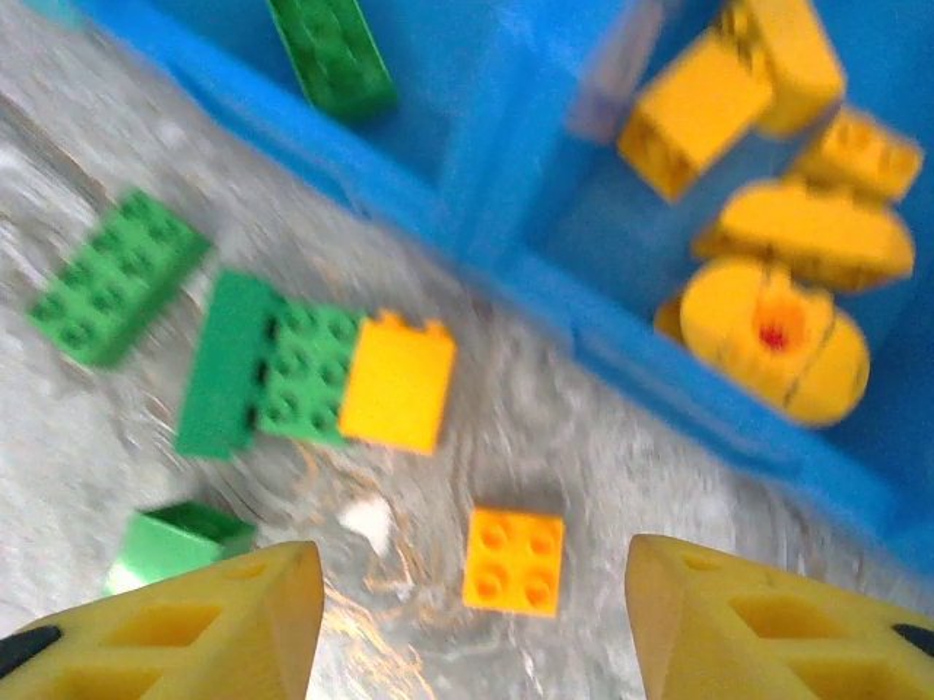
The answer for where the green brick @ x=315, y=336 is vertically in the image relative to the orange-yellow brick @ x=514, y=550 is up.
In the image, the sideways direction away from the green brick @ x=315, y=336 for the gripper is right.
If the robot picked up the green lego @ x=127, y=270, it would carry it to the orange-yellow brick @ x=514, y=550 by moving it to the right in the frame.
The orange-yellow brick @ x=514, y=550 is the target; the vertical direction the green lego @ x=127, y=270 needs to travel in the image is down.
